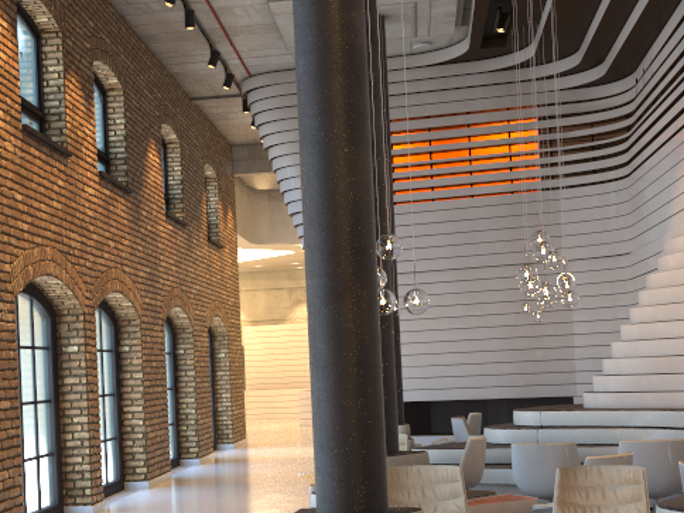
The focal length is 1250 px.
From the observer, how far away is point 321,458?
635cm

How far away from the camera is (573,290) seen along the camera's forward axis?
39.5 ft

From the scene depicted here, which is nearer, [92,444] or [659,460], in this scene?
[659,460]

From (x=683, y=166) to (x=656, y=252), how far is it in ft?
6.15

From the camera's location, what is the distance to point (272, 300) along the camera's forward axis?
132 ft

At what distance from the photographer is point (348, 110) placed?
21.2 feet

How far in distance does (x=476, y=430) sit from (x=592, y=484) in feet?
29.5

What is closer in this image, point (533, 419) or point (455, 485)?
point (455, 485)

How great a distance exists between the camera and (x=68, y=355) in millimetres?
13295

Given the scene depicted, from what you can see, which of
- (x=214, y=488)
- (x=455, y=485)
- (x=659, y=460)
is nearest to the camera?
(x=455, y=485)

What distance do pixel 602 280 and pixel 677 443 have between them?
312 inches

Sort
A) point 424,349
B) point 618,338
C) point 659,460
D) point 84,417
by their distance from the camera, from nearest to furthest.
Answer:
point 659,460, point 84,417, point 618,338, point 424,349

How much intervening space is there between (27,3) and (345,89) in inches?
277

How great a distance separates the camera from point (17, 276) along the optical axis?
1114 cm

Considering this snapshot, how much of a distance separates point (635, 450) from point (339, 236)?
5.12 meters

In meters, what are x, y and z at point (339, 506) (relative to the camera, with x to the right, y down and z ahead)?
(-0.01, 1.27, 6.27)

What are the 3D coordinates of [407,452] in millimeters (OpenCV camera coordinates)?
(564, 1696, 10750)

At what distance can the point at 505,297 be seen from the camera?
18836mm

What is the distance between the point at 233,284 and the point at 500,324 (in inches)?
302

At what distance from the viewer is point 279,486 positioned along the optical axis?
15586 millimetres

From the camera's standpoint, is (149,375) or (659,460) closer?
(659,460)

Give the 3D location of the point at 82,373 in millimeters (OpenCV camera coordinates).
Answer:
(-2805, 1267, 13265)

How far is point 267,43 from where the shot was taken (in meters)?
18.0
